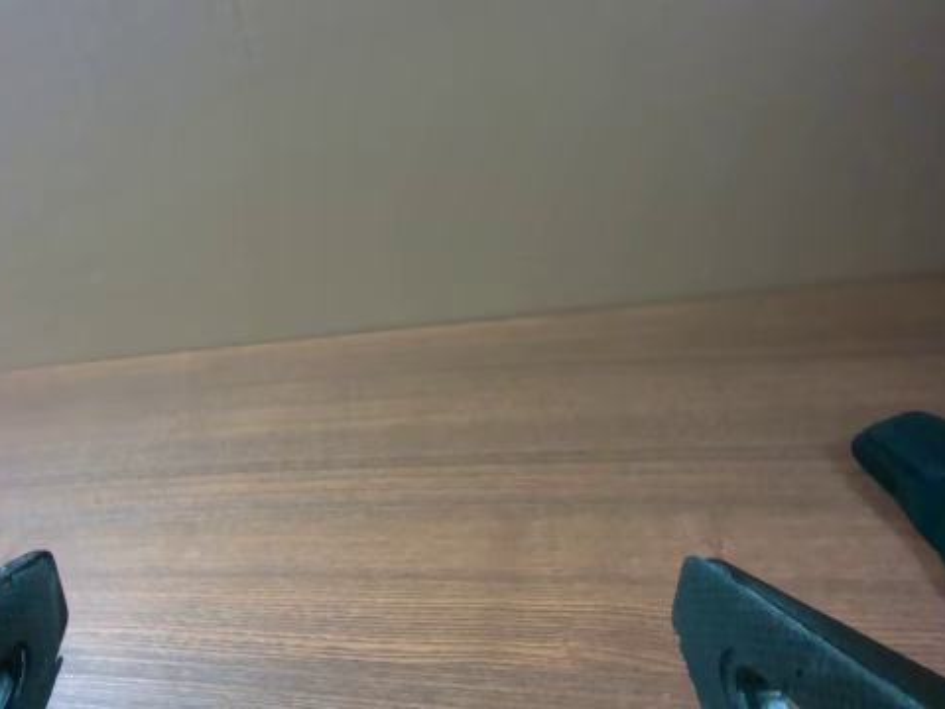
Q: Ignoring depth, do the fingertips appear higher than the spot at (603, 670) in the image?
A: yes
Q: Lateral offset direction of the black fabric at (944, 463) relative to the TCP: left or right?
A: right
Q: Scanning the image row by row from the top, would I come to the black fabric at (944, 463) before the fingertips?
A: yes
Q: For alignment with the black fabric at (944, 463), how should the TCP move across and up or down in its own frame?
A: right 272 mm / down 106 mm
